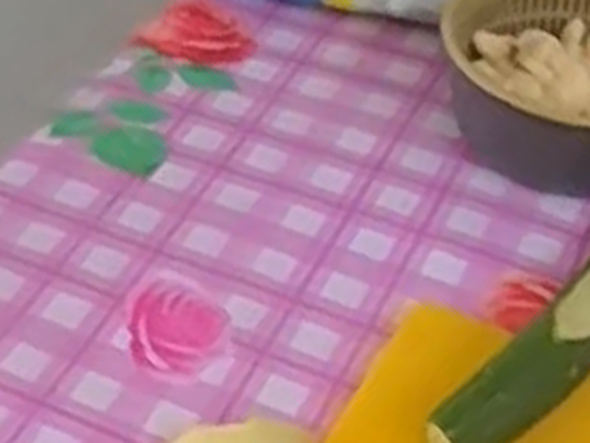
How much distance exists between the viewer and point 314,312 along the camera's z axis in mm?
665

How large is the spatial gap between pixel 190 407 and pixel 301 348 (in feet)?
0.21

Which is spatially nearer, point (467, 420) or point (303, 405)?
point (467, 420)

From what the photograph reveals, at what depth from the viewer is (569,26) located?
0.81 metres

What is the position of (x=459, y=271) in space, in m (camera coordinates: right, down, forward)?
(0.085, 0.026, 0.692)

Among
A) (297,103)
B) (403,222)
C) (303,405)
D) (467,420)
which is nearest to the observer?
(467,420)

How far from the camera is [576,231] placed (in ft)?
2.37

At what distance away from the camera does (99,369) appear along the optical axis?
0.63 metres

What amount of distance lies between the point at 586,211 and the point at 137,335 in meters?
0.26

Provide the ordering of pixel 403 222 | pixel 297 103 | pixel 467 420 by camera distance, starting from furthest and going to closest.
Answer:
pixel 297 103, pixel 403 222, pixel 467 420

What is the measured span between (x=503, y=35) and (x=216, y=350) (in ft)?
0.96

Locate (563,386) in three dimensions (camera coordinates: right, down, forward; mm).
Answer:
(117, 72, 588)

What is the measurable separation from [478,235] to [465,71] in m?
0.10

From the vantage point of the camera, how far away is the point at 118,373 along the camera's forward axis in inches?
24.97

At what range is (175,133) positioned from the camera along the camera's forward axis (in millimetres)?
772

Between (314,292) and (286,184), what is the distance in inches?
3.50

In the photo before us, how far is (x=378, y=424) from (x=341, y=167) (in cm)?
20.1

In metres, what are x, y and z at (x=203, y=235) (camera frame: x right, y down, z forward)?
(-0.049, 0.007, 0.704)

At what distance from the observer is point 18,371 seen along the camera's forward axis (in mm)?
630

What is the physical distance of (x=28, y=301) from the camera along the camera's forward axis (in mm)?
664

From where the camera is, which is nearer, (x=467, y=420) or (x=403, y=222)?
(x=467, y=420)

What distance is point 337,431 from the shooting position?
1.951 ft

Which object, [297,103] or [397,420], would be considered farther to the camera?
[297,103]
